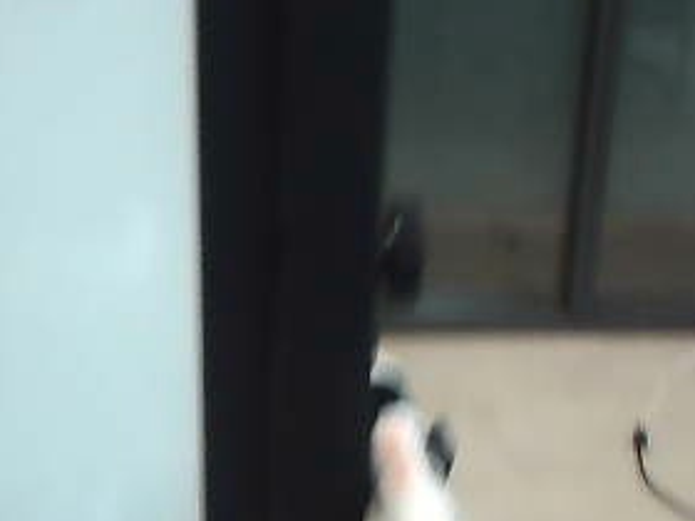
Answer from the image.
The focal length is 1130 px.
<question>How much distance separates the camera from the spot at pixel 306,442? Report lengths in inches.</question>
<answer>In this image, the depth of the spot at pixel 306,442 is roughly 10 inches.</answer>
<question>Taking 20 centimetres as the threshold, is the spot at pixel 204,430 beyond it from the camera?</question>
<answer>Yes</answer>
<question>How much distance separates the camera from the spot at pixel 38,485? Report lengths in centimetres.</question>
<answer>The camera sees the spot at pixel 38,485 at a depth of 26 centimetres.</answer>
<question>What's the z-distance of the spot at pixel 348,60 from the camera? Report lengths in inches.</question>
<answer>The depth of the spot at pixel 348,60 is 9 inches.</answer>
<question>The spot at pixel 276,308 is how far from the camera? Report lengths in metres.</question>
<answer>From where the picture was taken, the spot at pixel 276,308 is about 0.23 metres away.</answer>
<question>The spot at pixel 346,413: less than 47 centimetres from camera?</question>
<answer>Yes</answer>
